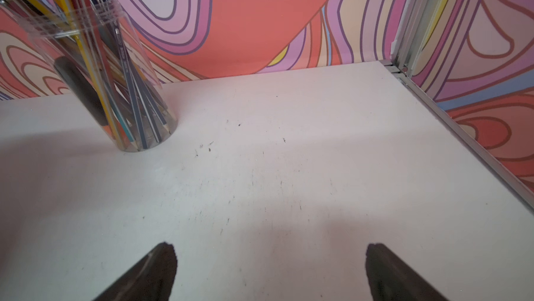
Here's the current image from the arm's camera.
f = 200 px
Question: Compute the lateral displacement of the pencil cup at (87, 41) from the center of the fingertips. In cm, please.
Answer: Left by 17.7 cm.

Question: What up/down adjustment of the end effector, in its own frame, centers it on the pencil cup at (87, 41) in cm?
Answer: Up by 8.3 cm.

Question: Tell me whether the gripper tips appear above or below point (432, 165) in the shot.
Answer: Below.

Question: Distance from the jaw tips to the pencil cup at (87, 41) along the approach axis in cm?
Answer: 14.2 cm.

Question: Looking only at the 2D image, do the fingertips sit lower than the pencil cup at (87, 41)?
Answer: Yes.

